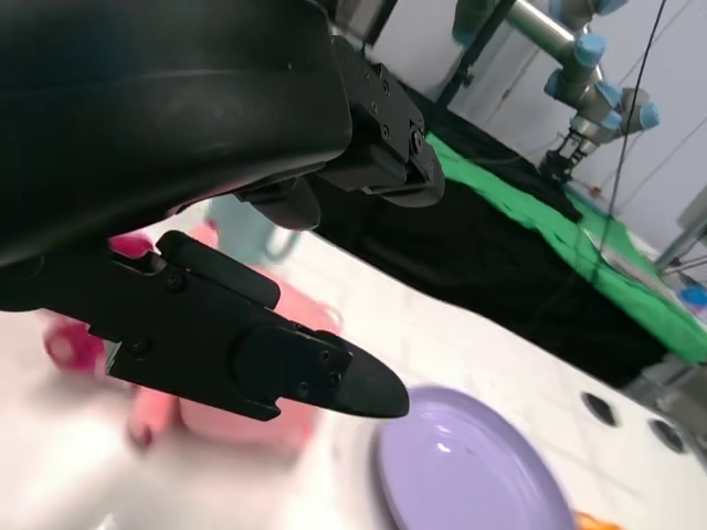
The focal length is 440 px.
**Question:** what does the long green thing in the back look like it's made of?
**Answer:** fabric

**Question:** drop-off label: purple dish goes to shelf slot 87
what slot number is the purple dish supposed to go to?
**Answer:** slot 87

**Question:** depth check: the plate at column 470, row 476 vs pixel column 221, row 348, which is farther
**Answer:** the plate at column 470, row 476

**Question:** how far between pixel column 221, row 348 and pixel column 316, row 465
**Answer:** 26.7 centimeters

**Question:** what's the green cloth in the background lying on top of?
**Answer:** it's lying over a black cloth.

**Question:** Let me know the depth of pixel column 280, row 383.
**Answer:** 10.2 centimeters

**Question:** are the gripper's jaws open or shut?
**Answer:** the jaws are open, with nothing held between them.

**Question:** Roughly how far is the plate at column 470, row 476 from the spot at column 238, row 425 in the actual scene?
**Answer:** 22.0 centimeters

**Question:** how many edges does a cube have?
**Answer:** 12 edges

